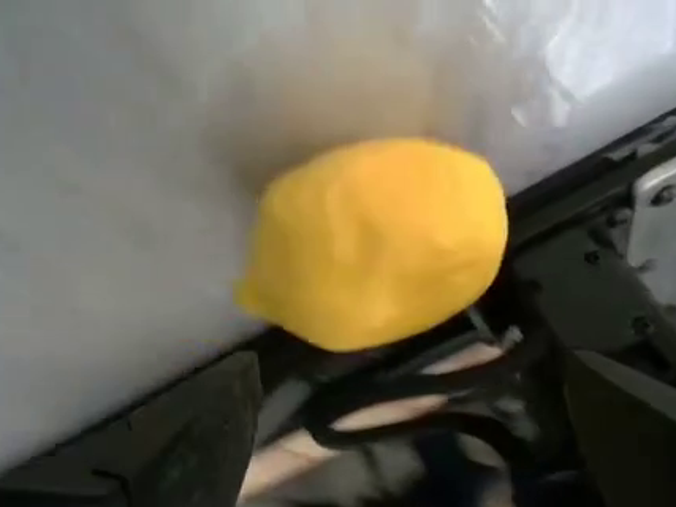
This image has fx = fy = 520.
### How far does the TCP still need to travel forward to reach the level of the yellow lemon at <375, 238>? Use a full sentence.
In the gripper's forward direction, the gap from the tips to the yellow lemon at <375, 238> measures 1.8 cm.

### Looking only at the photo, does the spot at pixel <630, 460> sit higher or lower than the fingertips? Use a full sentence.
The spot at pixel <630, 460> is lower in the photo.

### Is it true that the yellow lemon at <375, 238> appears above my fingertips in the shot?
Yep.

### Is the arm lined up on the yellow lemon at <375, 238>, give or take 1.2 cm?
Nope.

